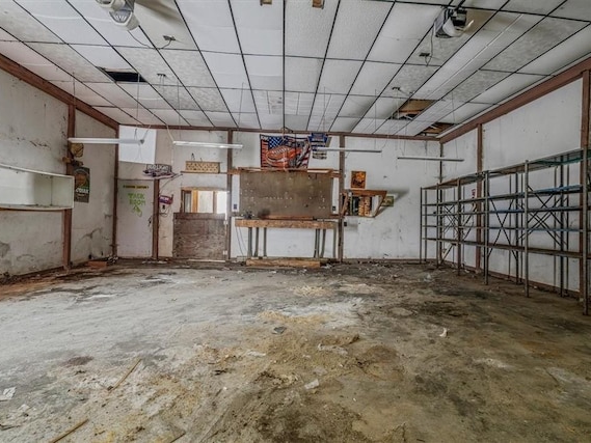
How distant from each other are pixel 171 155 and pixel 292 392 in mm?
7276

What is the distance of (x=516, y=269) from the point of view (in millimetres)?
5156

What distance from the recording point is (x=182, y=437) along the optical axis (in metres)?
1.49

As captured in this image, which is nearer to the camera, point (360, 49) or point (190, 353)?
point (190, 353)

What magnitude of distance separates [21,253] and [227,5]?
503 cm

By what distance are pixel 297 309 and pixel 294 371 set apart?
146 centimetres

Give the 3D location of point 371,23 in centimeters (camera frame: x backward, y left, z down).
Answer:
(-354, -88, -229)

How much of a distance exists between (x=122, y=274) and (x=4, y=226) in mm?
1781

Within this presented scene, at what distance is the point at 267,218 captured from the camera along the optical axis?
770cm

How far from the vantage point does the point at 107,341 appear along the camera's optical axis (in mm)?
2672

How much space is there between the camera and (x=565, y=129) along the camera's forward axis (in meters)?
4.51

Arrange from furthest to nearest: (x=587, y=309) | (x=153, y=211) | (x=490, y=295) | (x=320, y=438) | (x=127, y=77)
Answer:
(x=153, y=211) > (x=127, y=77) > (x=490, y=295) > (x=587, y=309) > (x=320, y=438)

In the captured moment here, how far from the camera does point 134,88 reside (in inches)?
224

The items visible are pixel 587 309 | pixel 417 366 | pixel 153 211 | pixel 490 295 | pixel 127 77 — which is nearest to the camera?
pixel 417 366

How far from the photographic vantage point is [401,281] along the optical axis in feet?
17.5

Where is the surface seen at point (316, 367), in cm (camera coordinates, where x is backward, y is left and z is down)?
(-216, -15, 102)

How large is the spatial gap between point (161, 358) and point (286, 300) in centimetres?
188

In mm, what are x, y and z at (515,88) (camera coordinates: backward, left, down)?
(-5100, -3733, -2250)

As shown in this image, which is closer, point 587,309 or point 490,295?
point 587,309

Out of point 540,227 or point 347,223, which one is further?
point 347,223

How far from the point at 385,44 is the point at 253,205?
478 centimetres

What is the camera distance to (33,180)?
211 inches

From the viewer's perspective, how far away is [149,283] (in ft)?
16.5
